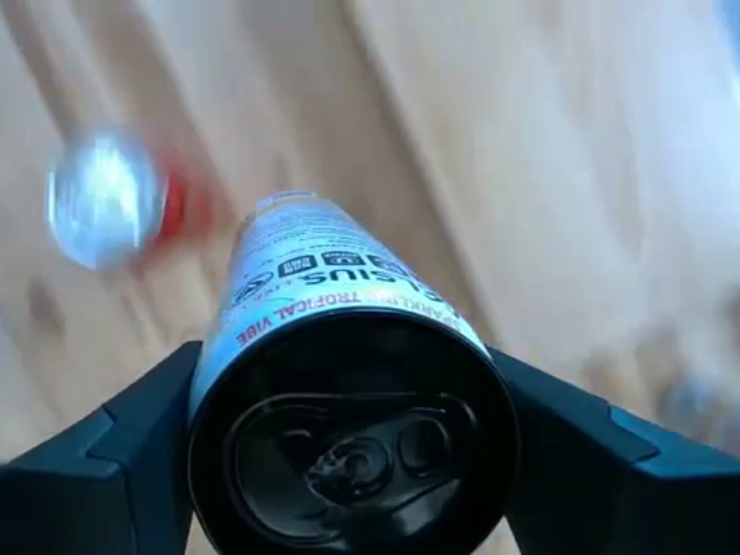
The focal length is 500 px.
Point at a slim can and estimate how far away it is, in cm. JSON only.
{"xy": [352, 455], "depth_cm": 8.2}
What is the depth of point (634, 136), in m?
0.313
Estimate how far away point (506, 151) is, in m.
0.311
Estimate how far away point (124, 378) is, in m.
0.361
